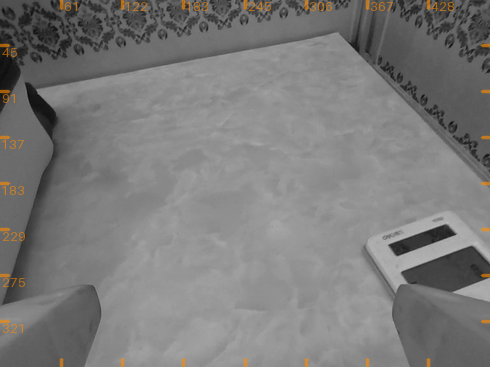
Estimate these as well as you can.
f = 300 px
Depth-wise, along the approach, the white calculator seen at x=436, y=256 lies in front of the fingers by 9.8 cm.
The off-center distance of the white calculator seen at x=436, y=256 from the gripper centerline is 13.4 cm right.
